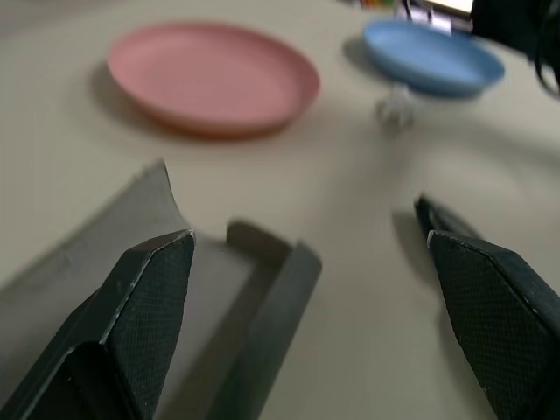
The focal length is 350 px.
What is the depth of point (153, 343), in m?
0.071
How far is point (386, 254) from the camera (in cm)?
21.7
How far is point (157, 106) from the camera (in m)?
0.251
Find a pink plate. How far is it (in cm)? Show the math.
Location: (249, 87)
Opposite edges: (115, 79), (318, 79)
Apparent size = 318 - 115 = 203 px
Physical size: about 17.9 cm
Depth = focal length * physical size / apparent size = 350 * 17.9 / 203 = 30.9 cm
